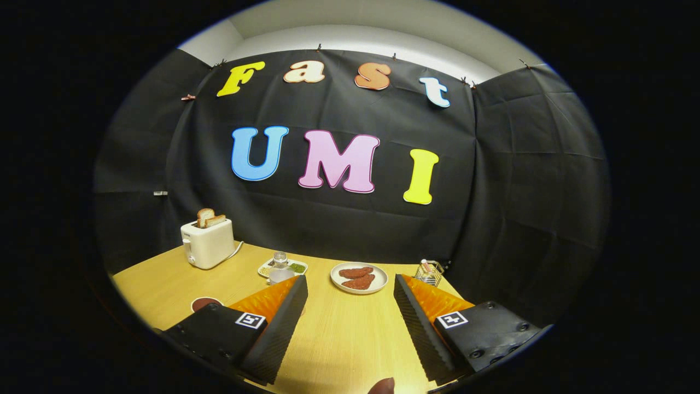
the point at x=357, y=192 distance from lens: 793 millimetres
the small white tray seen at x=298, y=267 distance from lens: 579 millimetres
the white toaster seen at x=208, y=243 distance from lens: 434 millimetres
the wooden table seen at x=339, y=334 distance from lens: 283 millimetres
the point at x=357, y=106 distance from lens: 746 millimetres
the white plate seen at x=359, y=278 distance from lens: 560 millimetres
